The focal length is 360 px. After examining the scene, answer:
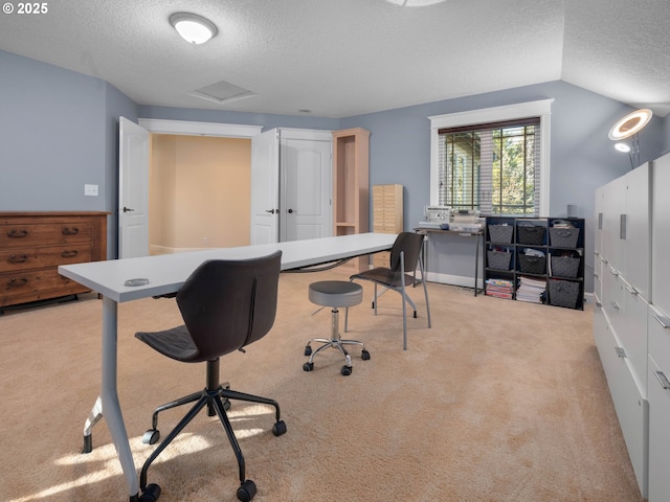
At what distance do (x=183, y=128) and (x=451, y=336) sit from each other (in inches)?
193

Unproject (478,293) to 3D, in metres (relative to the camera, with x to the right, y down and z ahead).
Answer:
(1.78, 0.52, 4.50)

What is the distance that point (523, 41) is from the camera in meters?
3.30

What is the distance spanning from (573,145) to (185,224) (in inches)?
276

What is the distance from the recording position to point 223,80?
4426 mm

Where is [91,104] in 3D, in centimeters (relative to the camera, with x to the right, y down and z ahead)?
(-287, -173, 429)

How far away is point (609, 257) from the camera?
201 centimetres

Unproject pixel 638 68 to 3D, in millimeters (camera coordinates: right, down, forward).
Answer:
(2552, -1538, 3068)

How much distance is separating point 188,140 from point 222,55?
14.7 ft

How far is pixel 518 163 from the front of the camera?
448 centimetres

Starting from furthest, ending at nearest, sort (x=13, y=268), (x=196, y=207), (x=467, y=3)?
(x=196, y=207) > (x=13, y=268) > (x=467, y=3)

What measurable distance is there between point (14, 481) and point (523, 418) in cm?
212

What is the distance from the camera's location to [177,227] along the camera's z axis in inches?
309

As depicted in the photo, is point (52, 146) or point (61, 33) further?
point (52, 146)

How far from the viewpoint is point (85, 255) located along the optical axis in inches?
146

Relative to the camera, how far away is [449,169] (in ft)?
16.5

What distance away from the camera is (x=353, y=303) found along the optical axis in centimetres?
223

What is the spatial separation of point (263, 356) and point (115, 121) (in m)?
3.97

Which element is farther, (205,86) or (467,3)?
(205,86)

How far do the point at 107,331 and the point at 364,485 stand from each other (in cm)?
109

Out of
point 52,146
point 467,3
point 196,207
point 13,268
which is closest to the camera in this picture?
point 467,3

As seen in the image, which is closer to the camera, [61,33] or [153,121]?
[61,33]

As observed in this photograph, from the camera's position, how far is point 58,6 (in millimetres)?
2873
